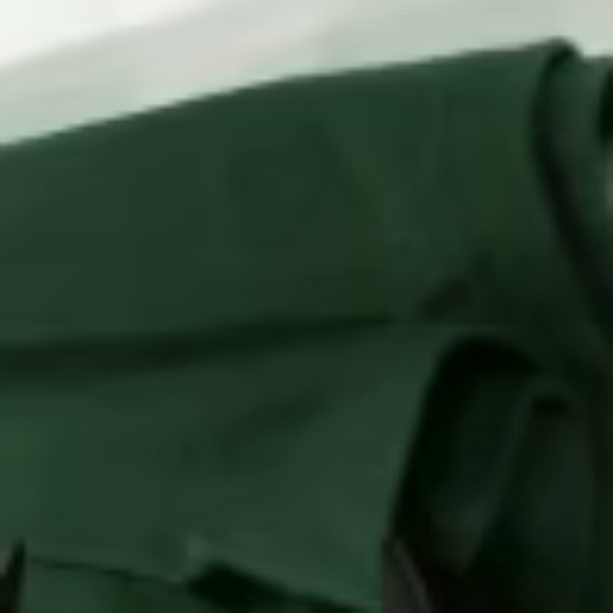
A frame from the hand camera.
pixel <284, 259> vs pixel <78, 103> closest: pixel <284, 259>
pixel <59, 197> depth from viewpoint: 23.8 cm
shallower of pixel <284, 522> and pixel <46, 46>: pixel <284, 522>
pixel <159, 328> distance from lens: 23.2 cm
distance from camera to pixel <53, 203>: 23.9 cm
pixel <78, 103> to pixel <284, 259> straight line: 6.0 cm
